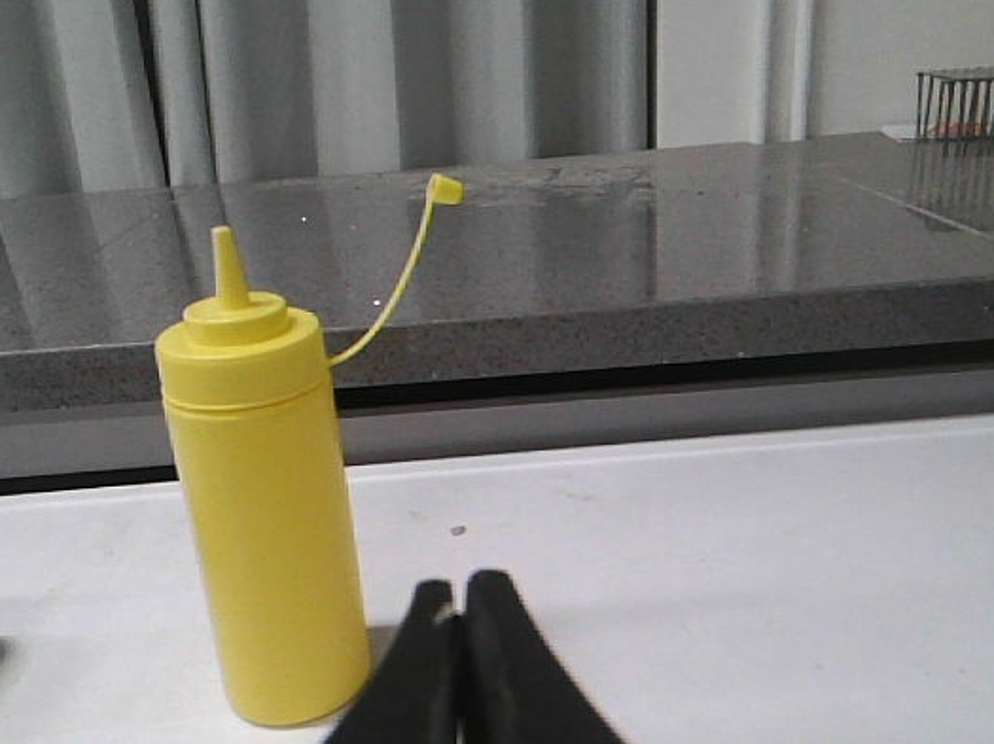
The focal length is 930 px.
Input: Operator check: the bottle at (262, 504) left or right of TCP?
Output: Left.
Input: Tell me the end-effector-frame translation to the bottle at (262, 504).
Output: 7.8 cm left, then 8.9 cm down, then 20.9 cm forward.
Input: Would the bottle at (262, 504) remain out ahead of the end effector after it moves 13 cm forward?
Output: Yes.
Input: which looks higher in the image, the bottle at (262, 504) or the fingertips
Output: The bottle at (262, 504).
